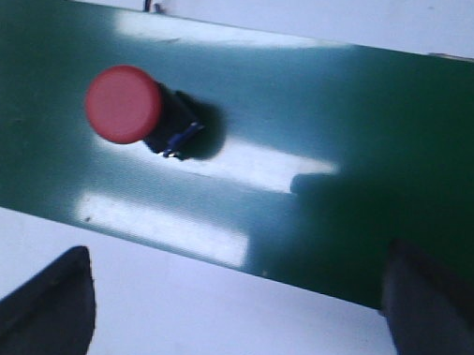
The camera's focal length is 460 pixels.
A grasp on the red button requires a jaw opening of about 36 millimetres.
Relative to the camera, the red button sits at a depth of 217 millimetres.
